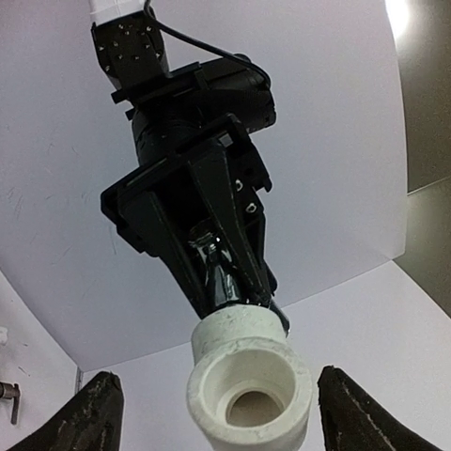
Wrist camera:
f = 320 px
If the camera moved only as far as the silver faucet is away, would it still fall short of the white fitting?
No.
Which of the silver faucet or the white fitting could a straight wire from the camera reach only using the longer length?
The silver faucet.
